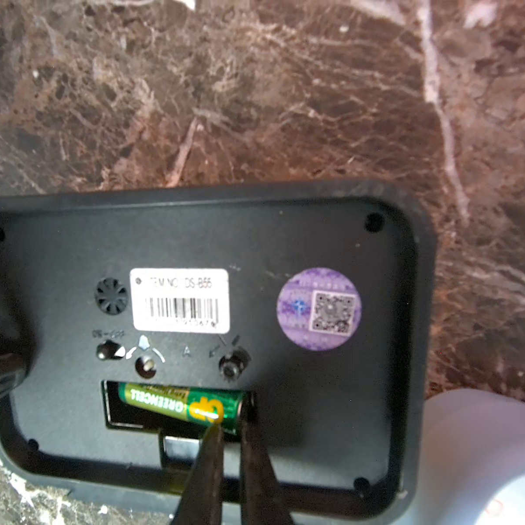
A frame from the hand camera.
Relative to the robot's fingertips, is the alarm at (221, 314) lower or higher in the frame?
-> higher
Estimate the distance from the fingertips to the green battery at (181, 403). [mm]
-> 19 mm
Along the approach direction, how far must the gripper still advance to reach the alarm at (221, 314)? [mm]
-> 13 mm
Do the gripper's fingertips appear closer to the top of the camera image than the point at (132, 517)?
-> yes
